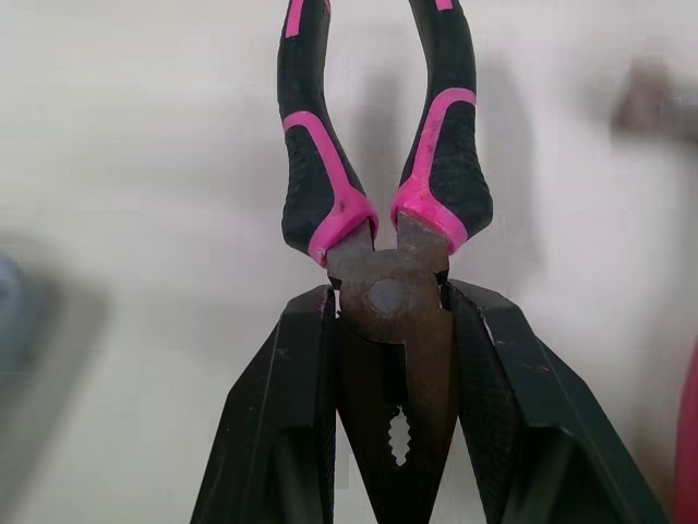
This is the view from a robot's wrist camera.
Estimate depth: the pink-and-black pliers at column 390, row 328. Use cm. -> 8.2
what is distance of point column 436, row 402 to the camera
Use cm. -> 7.7
Is point column 291, row 117 less than 26 centimeters from the camera? Answer yes or no. -> yes
Tell me the distance from the viewpoint to point column 470, row 304. Use cm. -> 7.9
How far back from the lens is point column 96, row 419 (cm)? -> 12.0
Distance from the pink-and-black pliers at column 390, row 328 to point column 291, row 117 (cm)? -> 6.1
What's the depth to point column 345, row 161 (cm)? -> 10.4
Tell me the distance from the camera to point column 600, row 350. Use cm. -> 11.1
